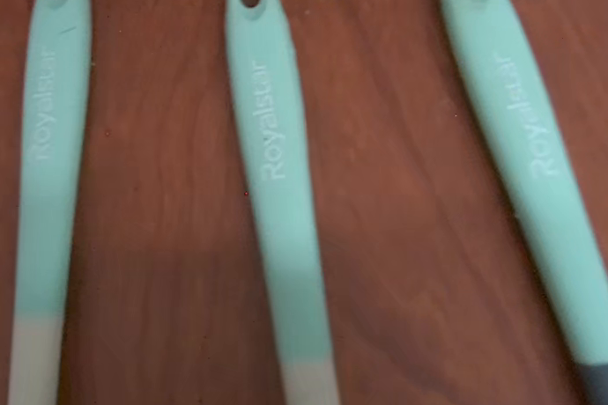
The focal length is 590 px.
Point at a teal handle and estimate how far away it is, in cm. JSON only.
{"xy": [258, 31], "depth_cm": 17.5}
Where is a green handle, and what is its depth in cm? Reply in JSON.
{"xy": [487, 39], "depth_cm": 16.8}
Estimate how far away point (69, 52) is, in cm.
17.9
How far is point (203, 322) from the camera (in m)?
0.16
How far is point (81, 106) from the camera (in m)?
0.18
